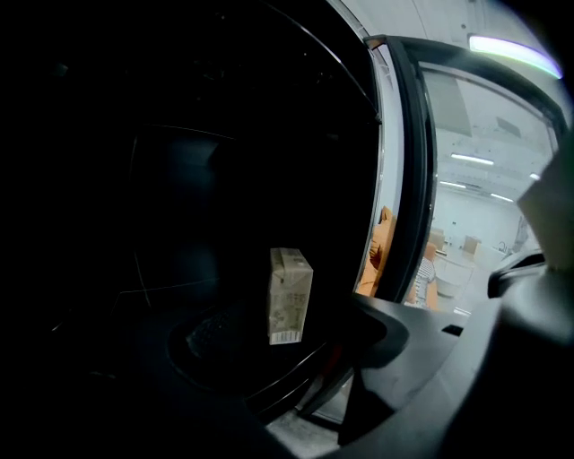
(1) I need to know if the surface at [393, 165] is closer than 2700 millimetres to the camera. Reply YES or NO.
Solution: YES
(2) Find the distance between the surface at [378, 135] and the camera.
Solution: The depth is 10.7 centimetres.
